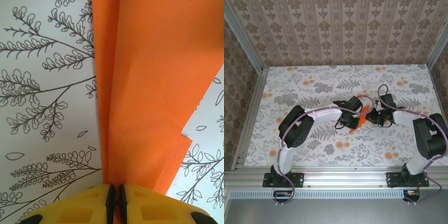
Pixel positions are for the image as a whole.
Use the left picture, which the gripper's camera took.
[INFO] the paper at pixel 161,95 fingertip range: 5.0 cm
